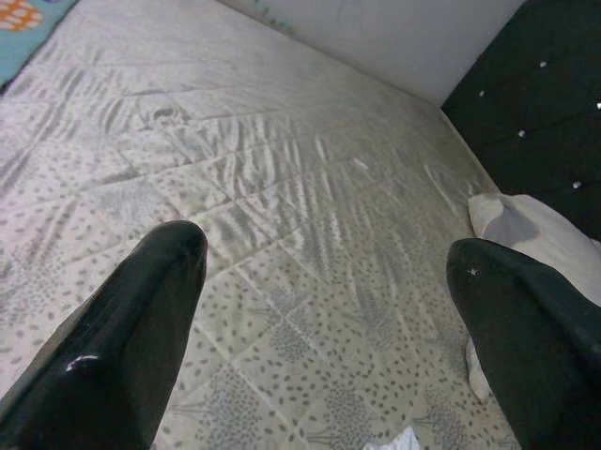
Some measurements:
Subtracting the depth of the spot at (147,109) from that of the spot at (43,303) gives -27 centimetres.
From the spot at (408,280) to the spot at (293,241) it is 23 centimetres.
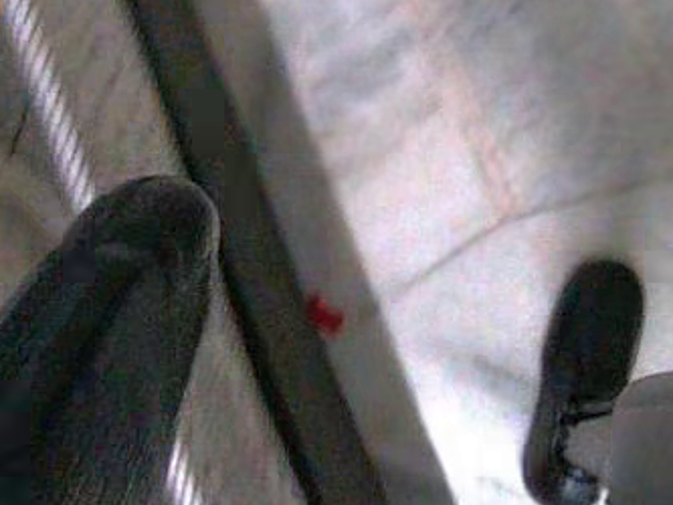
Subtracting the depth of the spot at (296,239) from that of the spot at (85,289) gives -59 centimetres.
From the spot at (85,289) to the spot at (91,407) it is 1 centimetre.
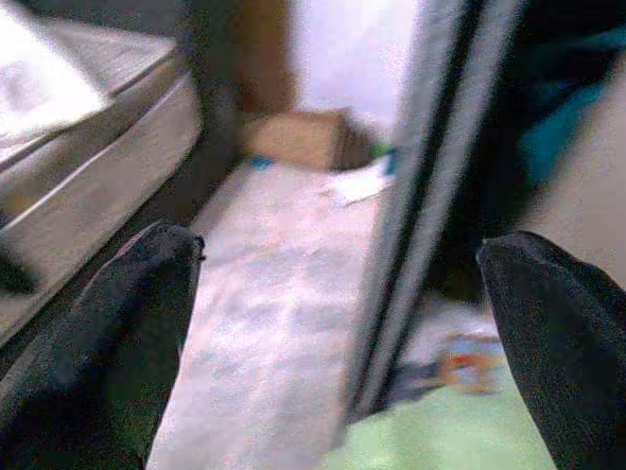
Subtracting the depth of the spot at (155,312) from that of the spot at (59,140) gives 57 centimetres.
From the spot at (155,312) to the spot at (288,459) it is 73 centimetres.
